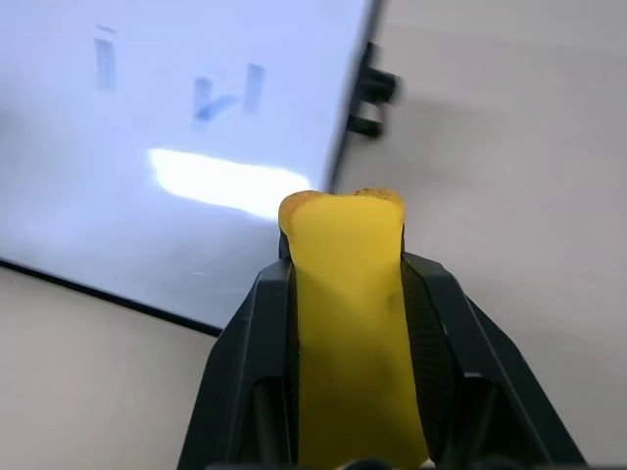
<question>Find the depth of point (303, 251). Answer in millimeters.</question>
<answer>About 95 mm.</answer>
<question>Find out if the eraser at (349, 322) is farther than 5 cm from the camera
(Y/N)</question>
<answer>Y.</answer>
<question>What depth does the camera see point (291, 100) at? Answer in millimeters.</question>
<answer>About 176 mm.</answer>
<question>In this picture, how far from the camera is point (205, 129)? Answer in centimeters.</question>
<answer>About 18.2 cm.</answer>
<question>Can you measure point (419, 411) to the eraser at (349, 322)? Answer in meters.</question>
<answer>About 0.023 m.</answer>
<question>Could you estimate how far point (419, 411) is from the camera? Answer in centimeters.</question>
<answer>About 7.9 cm.</answer>
